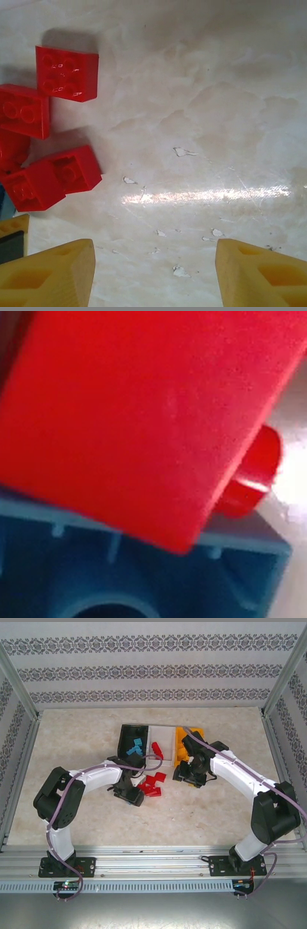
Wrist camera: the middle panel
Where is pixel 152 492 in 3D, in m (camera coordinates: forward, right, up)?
(0.048, 0.000, -0.002)

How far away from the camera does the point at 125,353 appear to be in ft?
0.14

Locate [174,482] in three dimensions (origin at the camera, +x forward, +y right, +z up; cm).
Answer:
(4.8, 0.2, -0.1)

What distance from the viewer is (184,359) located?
0.04 metres

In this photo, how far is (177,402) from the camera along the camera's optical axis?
4.5 cm

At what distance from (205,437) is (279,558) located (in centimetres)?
2.0

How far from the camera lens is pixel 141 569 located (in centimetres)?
7.6

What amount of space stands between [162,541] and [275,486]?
0.04 metres

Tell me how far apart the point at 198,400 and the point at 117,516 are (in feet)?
0.04

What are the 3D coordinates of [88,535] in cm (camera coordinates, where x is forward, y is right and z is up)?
(7.1, -0.8, -0.9)

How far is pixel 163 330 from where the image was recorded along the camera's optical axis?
44mm

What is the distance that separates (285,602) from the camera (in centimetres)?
9.2

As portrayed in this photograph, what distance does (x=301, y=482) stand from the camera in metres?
0.09

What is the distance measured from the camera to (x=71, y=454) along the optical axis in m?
0.04

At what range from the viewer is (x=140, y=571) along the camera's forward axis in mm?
69
